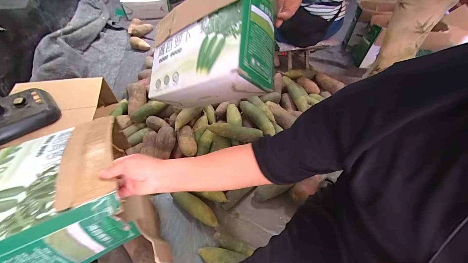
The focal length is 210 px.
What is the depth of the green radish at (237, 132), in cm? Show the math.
Edges: (206, 125), (260, 137)
Actual span ≈ 20.6 cm
Apparent span = sqrt((260 - 206)^2 + (137 - 125)^2) = 55 px
Distance = focal length * actual span / apparent span = 210 * 20.6 / 55 = 78.7 cm
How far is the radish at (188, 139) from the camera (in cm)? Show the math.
Edges: (184, 126), (192, 156)
Actual span ≈ 12.5 cm
Apparent span = sqrt((192 - 184)^2 + (156 - 126)^2) = 31 px
Distance = focal length * actual span / apparent span = 210 * 12.5 / 31 = 84.7 cm
